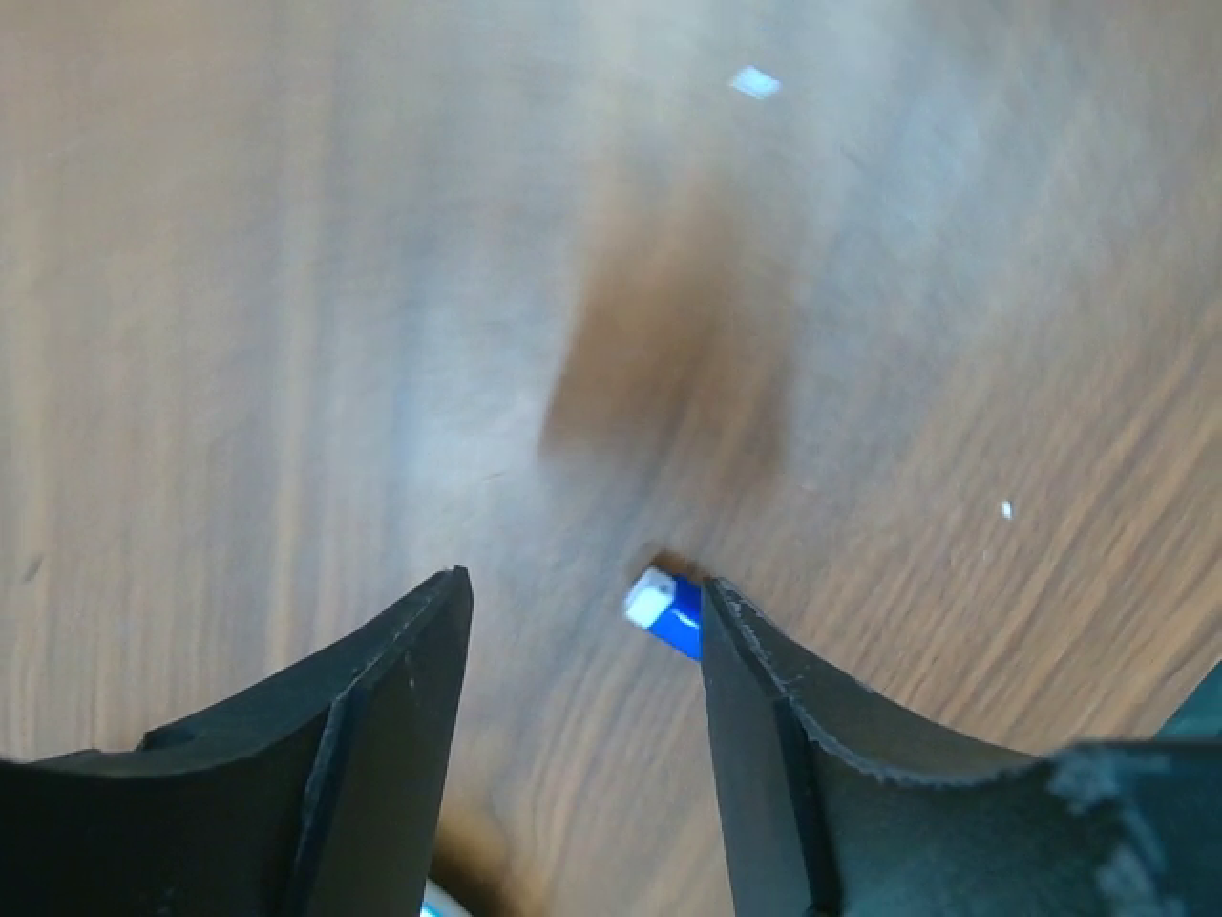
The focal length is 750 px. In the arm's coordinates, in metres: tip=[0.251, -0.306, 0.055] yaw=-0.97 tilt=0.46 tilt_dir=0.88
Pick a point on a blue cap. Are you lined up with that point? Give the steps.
Blue cap: pixel (669, 614)
Spot straight below the gripper: (610, 502)
Error right in the picture ~ 0.016 m
Error up in the picture ~ -0.026 m
Picture right, in the arm's axes = (cos(yaw), sin(yaw)) = (cos(-0.97), sin(-0.97)) = (0.565, -0.825)
Picture up, in the arm's axes = (-sin(yaw), cos(yaw)) = (0.825, 0.565)
Move = error right * picture right + error up * picture up = 0.016 * (0.565, -0.825) + (-0.026) * (0.825, 0.565) = (-0.012, -0.028) m
Goal = tip + move = (0.251, -0.306) + (-0.012, -0.028) = (0.239, -0.334) m
Length of the move = sqrt((-0.012)**2 + (-0.028)**2) = 0.030 m
Lined up (within 0.02 m)? 0.030 >= 0.02, so no
